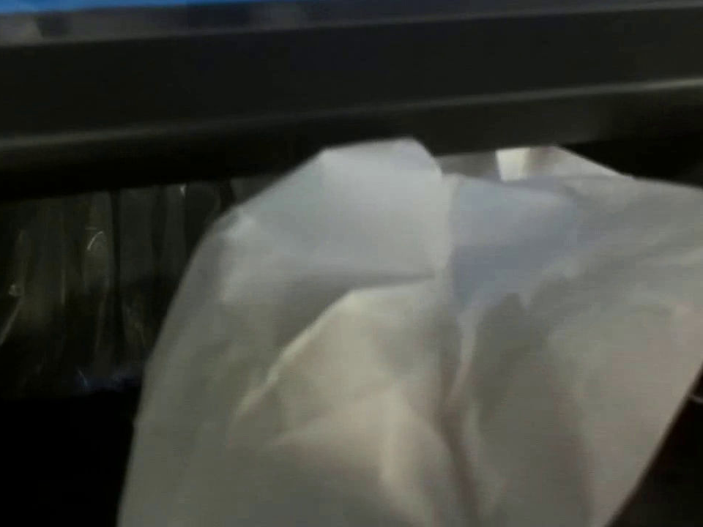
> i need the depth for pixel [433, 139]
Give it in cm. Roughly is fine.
11 centimetres.
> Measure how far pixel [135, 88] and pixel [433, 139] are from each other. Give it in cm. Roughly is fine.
6 centimetres.
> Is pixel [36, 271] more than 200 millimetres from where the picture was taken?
Yes.
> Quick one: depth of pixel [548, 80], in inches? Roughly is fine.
4 inches.
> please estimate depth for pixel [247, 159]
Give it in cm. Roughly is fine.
10 centimetres.
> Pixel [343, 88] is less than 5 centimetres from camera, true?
No.
